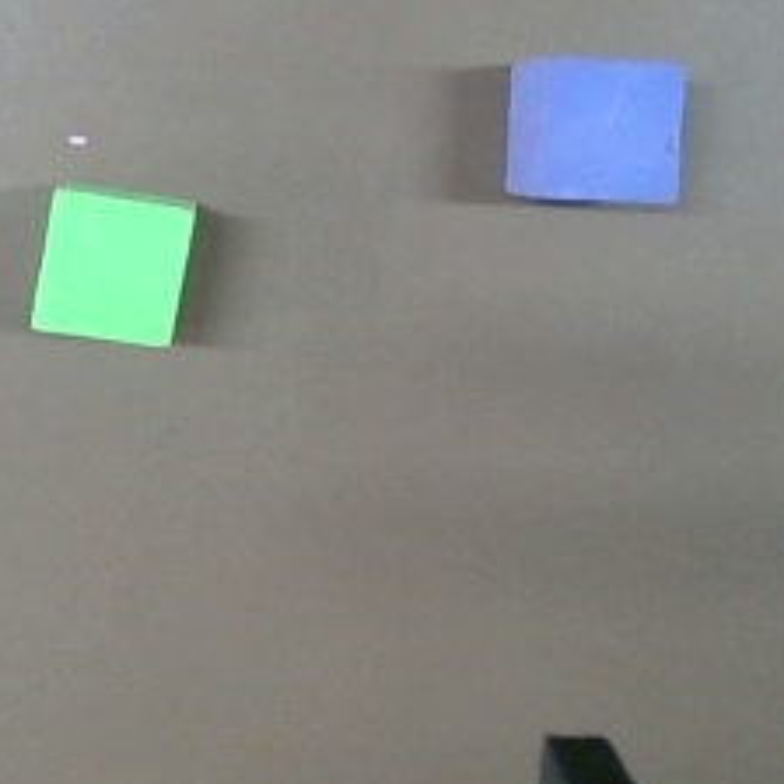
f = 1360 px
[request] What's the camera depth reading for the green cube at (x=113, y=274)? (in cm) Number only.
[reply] 57
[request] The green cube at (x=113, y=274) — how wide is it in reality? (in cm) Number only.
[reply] 6
